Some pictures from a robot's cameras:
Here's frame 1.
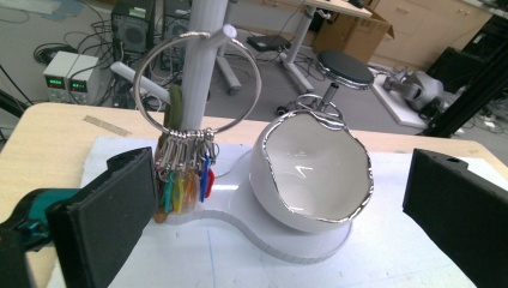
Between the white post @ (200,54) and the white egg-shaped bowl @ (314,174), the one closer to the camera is the white post.
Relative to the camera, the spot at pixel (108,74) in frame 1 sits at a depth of 1.40 metres.
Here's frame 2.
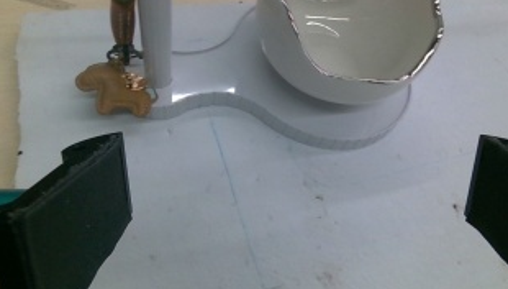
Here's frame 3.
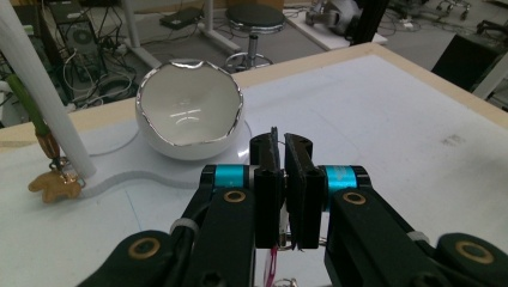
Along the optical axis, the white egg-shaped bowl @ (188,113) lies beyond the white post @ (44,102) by 0.14 metres.
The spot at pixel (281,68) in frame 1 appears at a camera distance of 2.12 metres.
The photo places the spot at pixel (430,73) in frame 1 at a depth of 2.91 metres.
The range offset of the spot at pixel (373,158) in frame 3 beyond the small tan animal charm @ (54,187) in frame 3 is 0.12 metres.
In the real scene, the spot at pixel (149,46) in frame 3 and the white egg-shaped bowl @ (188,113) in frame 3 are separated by 1.80 metres, point to point.
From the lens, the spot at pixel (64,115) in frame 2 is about 0.26 metres away.
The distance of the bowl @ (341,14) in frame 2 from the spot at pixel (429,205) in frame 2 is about 0.17 metres.
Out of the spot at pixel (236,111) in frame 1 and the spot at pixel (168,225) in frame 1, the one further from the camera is the spot at pixel (236,111) in frame 1.
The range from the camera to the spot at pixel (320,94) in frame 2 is 0.25 metres.
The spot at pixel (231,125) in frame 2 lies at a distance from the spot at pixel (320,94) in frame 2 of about 0.07 metres.
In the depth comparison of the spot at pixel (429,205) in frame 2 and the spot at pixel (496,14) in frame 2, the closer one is the spot at pixel (429,205) in frame 2.
